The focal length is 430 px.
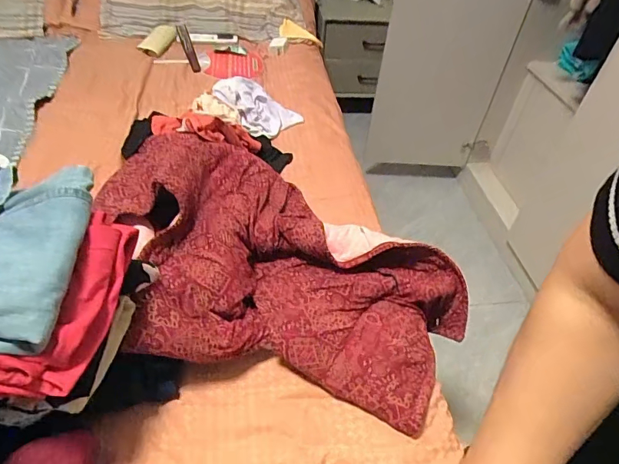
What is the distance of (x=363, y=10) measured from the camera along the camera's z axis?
193.6 centimetres

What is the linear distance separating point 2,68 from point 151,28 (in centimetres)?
49.9

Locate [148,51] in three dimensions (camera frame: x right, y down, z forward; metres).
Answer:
(-0.547, -0.612, 1.474)

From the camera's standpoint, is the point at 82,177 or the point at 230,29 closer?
the point at 82,177

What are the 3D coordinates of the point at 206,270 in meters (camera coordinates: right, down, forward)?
(-0.148, 0.054, 0.621)

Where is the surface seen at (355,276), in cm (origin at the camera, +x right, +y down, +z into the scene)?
(7.5, 7.3, 70.2)

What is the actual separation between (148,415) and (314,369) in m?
0.224

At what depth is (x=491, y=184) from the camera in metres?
1.581

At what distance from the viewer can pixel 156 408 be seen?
574 millimetres

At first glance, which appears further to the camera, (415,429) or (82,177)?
(415,429)

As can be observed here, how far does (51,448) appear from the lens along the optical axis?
1.452 ft

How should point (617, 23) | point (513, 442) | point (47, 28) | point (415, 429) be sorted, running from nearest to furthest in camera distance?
point (513, 442), point (415, 429), point (617, 23), point (47, 28)

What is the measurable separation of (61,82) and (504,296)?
1471 millimetres

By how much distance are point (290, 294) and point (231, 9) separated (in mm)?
1312

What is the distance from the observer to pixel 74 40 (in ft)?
5.070

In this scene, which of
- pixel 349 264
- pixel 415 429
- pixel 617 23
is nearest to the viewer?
pixel 415 429

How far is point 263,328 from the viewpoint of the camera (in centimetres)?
61.0

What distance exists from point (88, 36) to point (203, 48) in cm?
42.9

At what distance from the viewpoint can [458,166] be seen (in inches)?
71.45

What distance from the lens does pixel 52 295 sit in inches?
16.02

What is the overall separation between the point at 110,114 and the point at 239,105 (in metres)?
0.326

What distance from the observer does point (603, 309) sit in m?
0.309
